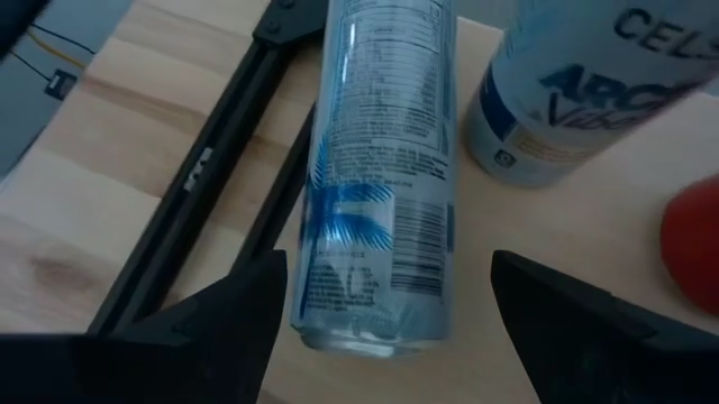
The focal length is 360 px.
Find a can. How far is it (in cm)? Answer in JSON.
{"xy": [378, 181], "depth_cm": 11.4}
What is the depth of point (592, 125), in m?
0.105
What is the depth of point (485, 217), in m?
0.166
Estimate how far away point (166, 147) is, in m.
0.226
